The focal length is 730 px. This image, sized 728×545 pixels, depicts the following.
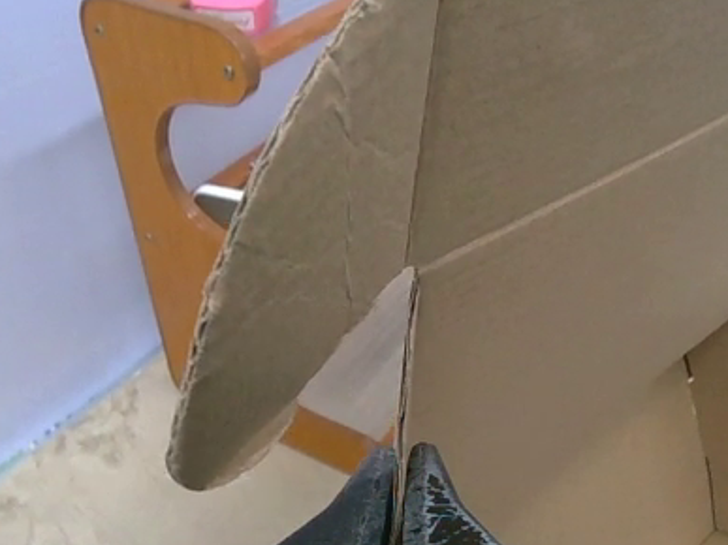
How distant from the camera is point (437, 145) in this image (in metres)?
0.109

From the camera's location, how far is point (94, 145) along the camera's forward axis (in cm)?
53.4

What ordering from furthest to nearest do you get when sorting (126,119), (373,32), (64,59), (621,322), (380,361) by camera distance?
(380,361) → (64,59) → (126,119) → (621,322) → (373,32)

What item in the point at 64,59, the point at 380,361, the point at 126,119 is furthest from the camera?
the point at 380,361

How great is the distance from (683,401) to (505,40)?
1.205 ft

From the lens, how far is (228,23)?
0.381m

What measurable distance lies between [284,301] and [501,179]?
0.045 meters

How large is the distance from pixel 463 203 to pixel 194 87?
1.016 ft

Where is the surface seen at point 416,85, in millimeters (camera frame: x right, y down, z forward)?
(7, -25, 100)

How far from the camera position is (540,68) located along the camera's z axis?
11.4cm

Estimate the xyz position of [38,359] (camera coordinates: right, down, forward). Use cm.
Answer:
(-23.5, 6.5, 55.3)

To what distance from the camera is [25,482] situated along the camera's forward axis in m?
0.532

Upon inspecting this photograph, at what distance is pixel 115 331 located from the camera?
1.979 feet

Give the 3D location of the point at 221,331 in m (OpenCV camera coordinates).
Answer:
(-0.019, 0.008, 0.100)

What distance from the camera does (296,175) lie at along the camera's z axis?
0.315 ft

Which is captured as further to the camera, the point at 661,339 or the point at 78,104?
the point at 78,104

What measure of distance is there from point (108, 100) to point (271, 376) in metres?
0.376

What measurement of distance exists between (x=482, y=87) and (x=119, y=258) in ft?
1.694

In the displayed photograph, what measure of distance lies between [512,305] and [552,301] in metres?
0.019

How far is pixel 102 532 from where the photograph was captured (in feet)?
1.635

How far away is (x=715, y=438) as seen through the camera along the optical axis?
0.420 meters

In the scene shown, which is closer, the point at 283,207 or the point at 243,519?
the point at 283,207

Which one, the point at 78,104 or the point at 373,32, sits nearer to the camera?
the point at 373,32
